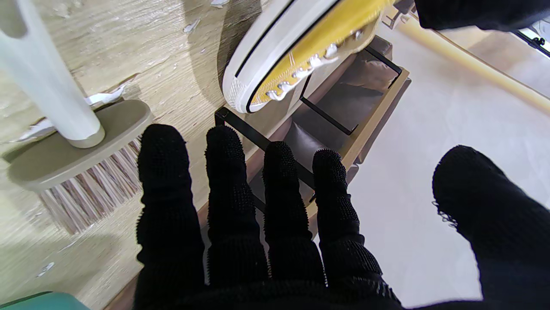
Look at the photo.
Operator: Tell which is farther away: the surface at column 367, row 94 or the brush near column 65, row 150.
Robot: The surface at column 367, row 94.
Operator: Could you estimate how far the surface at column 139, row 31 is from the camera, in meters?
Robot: Roughly 0.141 m.
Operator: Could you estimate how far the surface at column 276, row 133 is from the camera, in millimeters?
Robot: Roughly 585 mm.
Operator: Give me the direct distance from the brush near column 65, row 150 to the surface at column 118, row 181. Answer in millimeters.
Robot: Roughly 49 mm.
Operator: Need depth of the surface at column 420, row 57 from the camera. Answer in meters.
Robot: Roughly 0.772 m.
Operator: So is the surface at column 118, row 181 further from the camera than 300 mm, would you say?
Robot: No.
